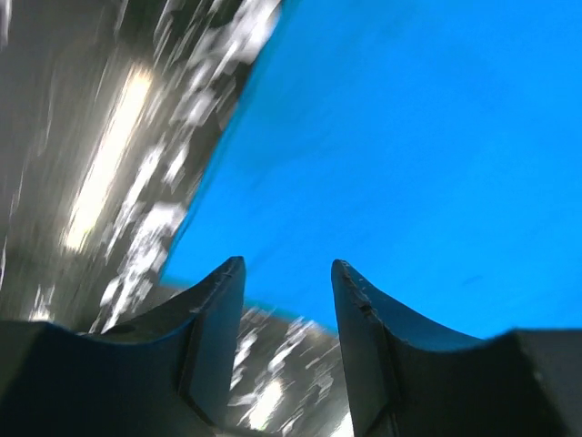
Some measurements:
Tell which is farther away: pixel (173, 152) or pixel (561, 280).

pixel (561, 280)

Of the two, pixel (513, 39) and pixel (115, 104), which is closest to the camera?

pixel (115, 104)

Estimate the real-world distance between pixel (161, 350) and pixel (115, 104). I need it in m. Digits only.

0.20

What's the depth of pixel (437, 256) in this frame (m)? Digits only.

0.30

